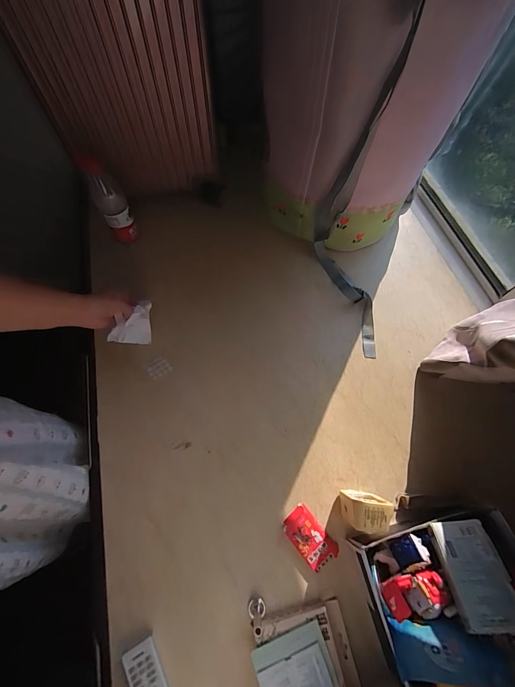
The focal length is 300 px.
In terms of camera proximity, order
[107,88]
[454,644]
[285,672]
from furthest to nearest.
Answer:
[107,88], [285,672], [454,644]

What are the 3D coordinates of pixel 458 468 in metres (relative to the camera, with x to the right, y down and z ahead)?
(0.353, 0.219, 0.526)

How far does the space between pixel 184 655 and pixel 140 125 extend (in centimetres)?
89.6

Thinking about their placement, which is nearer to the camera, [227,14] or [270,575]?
[270,575]

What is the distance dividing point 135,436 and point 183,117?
63.1 cm

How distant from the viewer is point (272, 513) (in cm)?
52.3

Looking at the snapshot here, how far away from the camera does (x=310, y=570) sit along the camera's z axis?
488 millimetres

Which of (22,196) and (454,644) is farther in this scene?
(22,196)

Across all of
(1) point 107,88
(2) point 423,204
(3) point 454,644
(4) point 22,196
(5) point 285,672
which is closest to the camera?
(3) point 454,644

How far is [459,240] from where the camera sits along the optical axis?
736mm

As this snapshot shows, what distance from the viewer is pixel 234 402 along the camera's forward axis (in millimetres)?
592

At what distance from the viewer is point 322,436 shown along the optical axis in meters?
0.568

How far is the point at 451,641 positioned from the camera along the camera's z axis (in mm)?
365

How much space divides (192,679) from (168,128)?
93.2 cm

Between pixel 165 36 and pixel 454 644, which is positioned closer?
pixel 454 644

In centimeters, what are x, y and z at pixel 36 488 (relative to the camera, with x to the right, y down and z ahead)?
(-30.7, 20.2, 41.6)

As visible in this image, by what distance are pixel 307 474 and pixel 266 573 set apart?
0.540 feet

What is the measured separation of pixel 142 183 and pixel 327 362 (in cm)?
58.4

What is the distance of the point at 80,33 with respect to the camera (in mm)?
450

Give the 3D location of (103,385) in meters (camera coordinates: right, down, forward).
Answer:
(-0.303, 0.082, 0.587)

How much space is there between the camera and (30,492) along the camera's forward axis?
1.346 feet

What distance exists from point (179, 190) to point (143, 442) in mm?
586

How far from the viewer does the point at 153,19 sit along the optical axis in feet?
1.487
